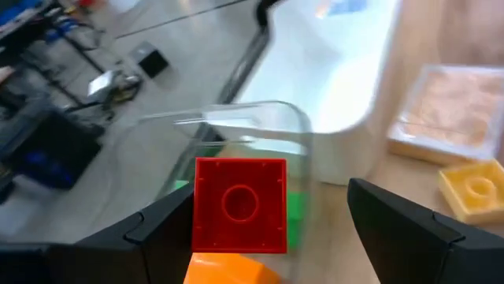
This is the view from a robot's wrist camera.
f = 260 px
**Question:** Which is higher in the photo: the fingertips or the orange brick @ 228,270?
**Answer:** In the photo, the fingertips appear higher than the orange brick @ 228,270.

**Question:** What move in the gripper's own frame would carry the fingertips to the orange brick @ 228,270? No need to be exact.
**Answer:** That's 0.03m to the left, 0.09m down and 0.04m forward.

